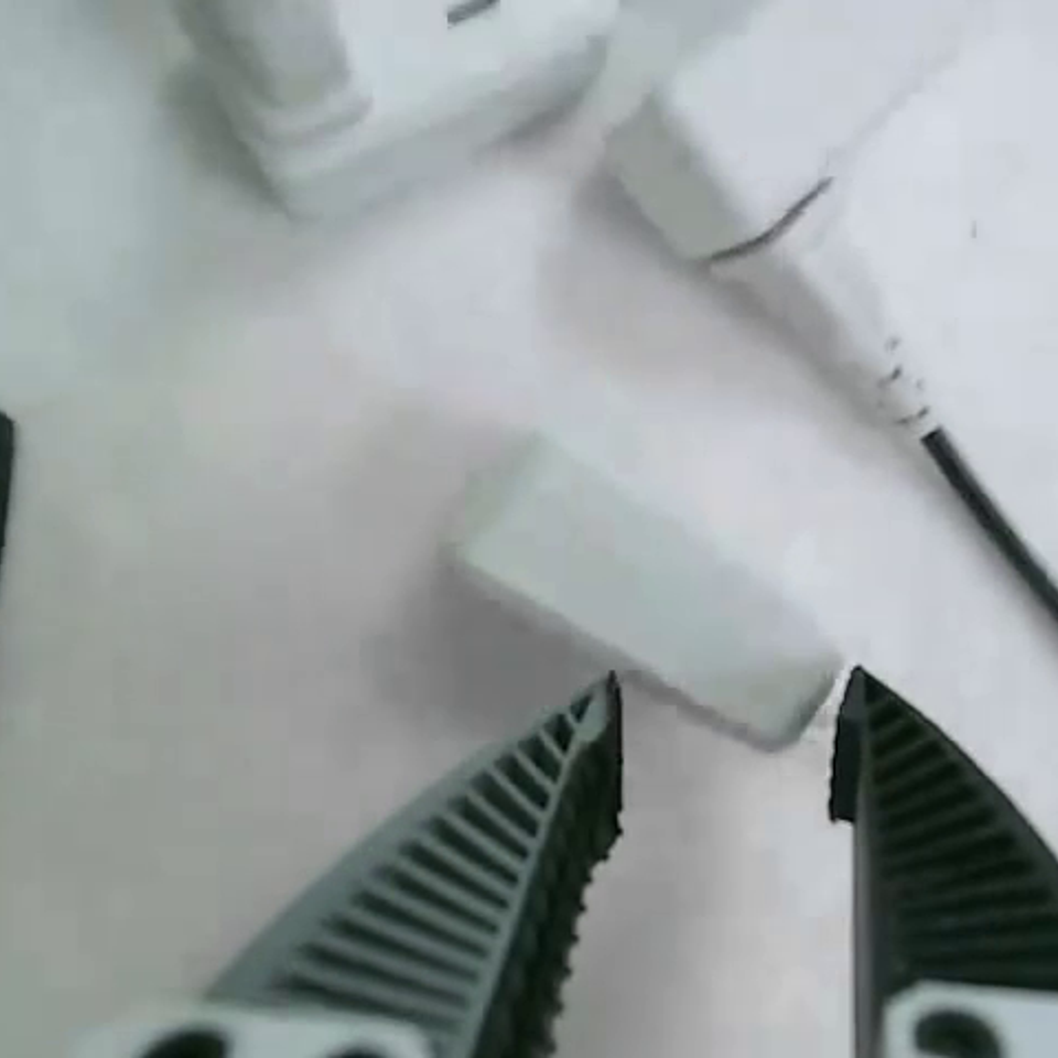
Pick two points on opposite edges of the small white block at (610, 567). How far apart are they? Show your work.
True size ≈ 5.6 cm
Opposite edges: (477, 489), (827, 694)
Size in the image = sqrt((827 - 477)^2 + (694 - 489)^2) = 406 px
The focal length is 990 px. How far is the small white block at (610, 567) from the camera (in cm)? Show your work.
Depth = focal length * true size / size in the image = 990 * 5.6 / 406 = 13.7 cm
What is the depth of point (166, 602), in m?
0.132
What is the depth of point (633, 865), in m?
0.143
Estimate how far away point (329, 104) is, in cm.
10.9
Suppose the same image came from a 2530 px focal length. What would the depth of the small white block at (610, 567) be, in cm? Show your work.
Depth = focal length * true size / size in the image = 2530 * 5.6 / 406 = 34.9 cm
